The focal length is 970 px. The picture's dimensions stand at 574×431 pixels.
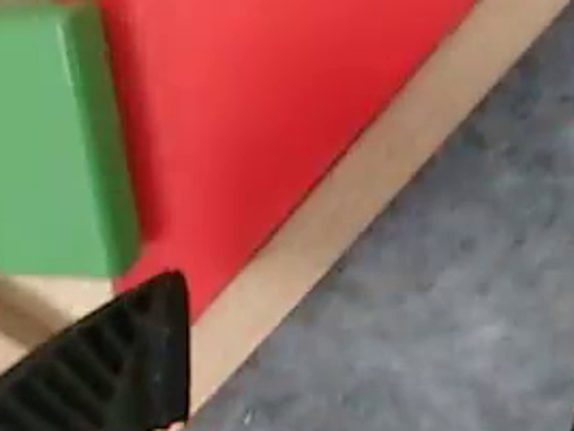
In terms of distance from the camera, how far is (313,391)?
157mm

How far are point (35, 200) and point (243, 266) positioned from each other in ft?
0.105

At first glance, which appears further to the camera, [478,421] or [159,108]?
[478,421]

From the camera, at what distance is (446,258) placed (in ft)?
0.484

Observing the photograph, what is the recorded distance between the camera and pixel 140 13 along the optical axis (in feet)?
0.405

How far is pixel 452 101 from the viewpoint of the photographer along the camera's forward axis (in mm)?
129

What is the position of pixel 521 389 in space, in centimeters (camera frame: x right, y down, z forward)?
(3.7, 2.7, 15.8)

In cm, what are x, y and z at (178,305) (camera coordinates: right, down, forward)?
(-1.3, 1.1, 11.5)

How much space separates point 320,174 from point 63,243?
1.42 inches

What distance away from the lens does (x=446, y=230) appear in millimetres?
145

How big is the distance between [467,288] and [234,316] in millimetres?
36

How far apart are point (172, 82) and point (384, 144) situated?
3.0 cm

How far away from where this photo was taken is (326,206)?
0.448 ft

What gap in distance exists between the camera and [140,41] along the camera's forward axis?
0.125 metres

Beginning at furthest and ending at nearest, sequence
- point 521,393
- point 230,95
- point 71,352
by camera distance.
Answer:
point 521,393
point 230,95
point 71,352

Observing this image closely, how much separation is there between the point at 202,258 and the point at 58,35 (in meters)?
0.041

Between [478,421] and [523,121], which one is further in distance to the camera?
[478,421]

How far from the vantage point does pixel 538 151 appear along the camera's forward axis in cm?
14.0

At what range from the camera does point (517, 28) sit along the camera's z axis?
0.125 m

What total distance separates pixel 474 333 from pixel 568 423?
2.3cm

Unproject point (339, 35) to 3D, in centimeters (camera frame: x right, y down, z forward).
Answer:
(0.7, -2.3, 12.6)

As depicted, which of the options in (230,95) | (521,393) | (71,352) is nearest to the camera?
(71,352)
